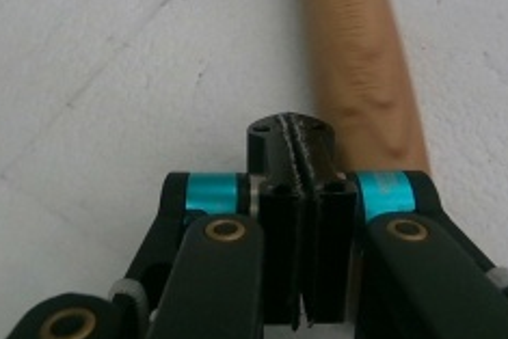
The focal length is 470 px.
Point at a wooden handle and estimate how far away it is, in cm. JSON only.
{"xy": [364, 89], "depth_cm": 11.8}
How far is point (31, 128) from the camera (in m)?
0.117
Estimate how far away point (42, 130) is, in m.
0.117
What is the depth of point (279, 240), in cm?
7.7
